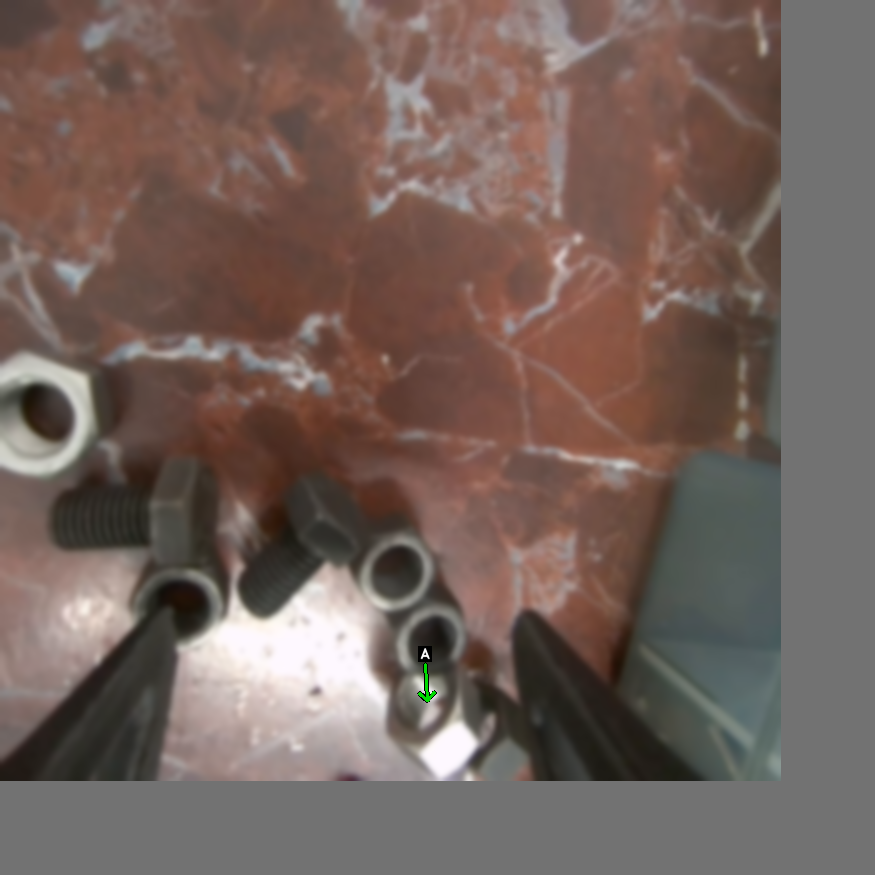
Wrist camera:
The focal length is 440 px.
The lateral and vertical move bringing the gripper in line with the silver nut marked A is 0.9 inches to the right and 1.4 inches down.
